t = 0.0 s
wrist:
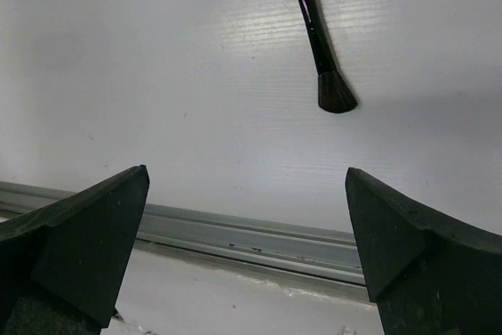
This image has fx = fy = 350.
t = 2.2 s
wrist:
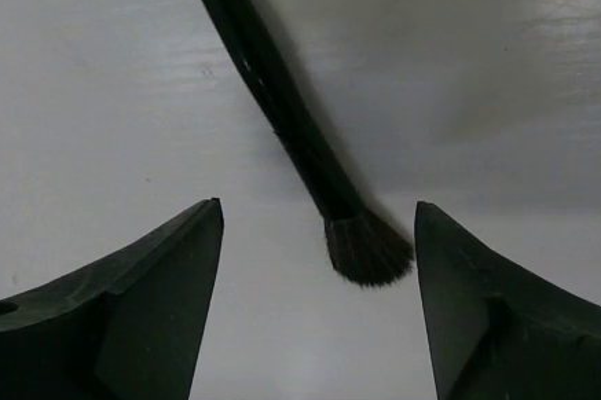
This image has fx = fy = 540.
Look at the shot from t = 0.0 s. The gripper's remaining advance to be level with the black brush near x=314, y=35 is 5.5 inches.
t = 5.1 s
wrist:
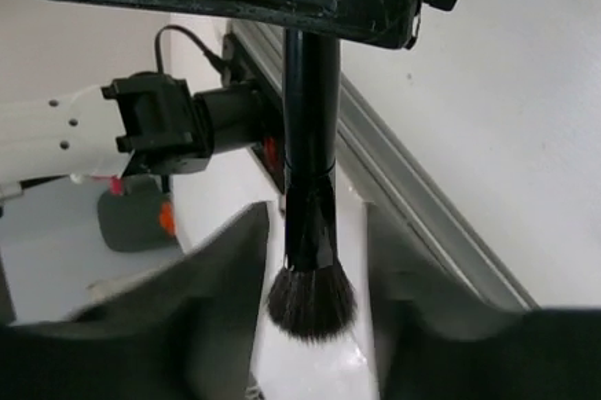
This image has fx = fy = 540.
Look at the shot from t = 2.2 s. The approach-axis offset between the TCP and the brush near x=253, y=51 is 1.0 inches.
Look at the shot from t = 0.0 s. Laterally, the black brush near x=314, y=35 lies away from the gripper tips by 1.8 inches to the right.
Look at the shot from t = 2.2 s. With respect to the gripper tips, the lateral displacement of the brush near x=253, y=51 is 0.6 inches to the left.
